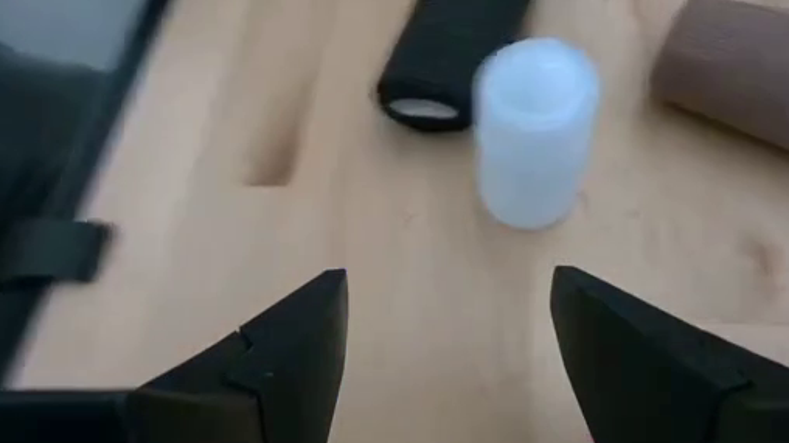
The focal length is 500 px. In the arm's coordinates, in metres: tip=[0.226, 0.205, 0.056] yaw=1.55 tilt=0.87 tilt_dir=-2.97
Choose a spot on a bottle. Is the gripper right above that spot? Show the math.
Bottle: pixel (536, 129)
Going straight down, the gripper lands at: (474, 350)
Offset right in the image ≈ 0.024 m
Offset up in the image ≈ 0.047 m
Image right, in the arm's axes = (cos(yaw), sin(yaw)) = (cos(1.55), sin(1.55)) = (0.021, 1.000)
Image up, in the arm's axes = (-sin(yaw), cos(yaw)) = (-1.000, 0.021)
Move = offset right × image right + offset up × image up = 0.024 × (0.021, 1.000) + 0.047 × (-1.000, 0.021) = (-0.046, 0.025) m
New position = tip + move = (0.226, 0.205) + (-0.046, 0.025) = (0.180, 0.230) m
Distance to move = √((-0.046)² + 0.025²) = 0.052 m
Lined up (within 0.02 m)? 0.052 ≥ 0.02, so no
